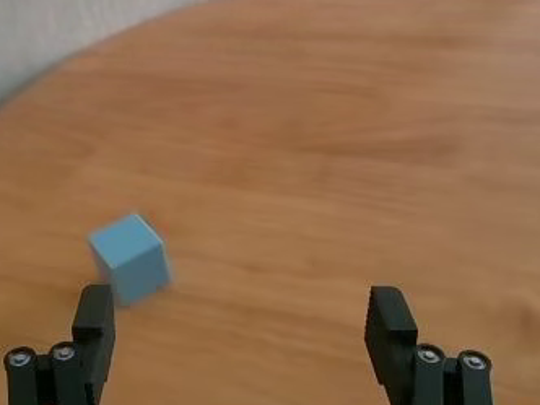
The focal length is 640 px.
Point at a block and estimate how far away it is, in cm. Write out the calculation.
Position in the image: (130, 257)
Endpoints: (114, 223), (149, 293)
Span in the image = sqrt((149 - 114)^2 + (293 - 223)^2) = 78 px
True span ≈ 4.1 cm
Depth = focal length * true span / span in the image = 640 * 4.1 / 78 = 33.6 cm
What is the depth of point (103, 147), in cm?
46.1
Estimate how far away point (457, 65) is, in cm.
48.3
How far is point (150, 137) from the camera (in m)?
0.465
